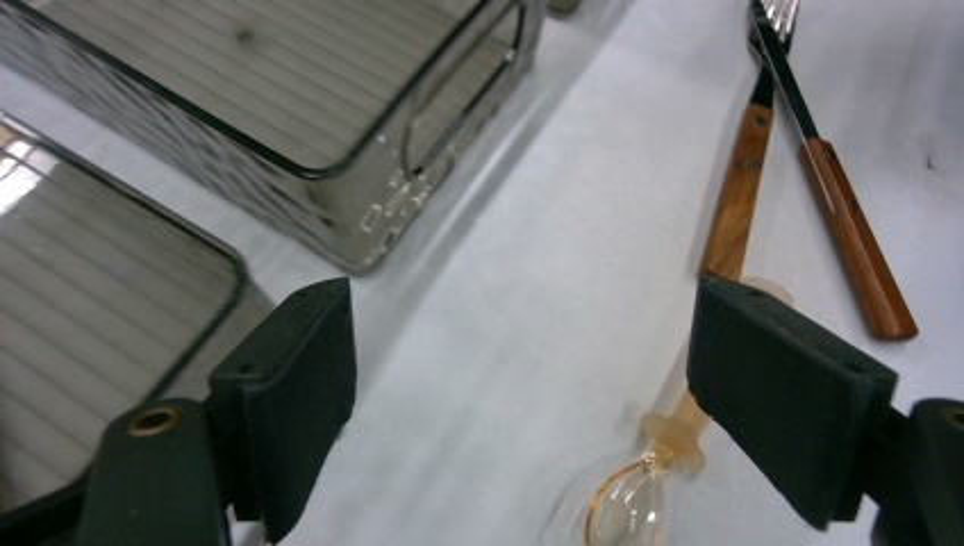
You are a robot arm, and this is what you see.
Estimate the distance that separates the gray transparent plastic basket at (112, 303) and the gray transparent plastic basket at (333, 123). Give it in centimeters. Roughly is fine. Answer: 12
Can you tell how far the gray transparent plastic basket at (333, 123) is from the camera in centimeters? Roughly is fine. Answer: 23
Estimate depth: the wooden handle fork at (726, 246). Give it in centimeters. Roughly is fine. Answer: 21
